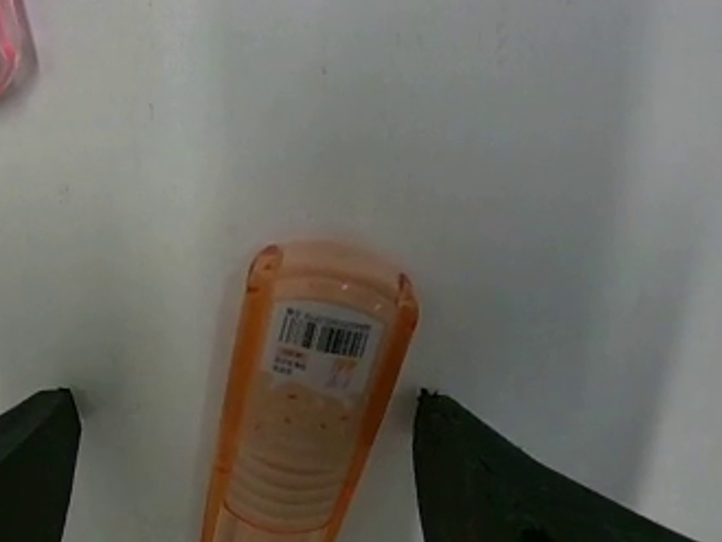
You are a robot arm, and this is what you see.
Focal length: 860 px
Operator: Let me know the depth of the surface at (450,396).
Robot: 15.0 cm
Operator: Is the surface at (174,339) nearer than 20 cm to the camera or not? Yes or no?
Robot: yes
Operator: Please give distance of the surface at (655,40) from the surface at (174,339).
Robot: 8.7 cm
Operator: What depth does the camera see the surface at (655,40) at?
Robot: 12.8 cm
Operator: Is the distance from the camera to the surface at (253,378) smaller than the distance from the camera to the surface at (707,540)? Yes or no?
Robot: yes
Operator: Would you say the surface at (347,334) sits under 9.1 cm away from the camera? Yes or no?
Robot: no
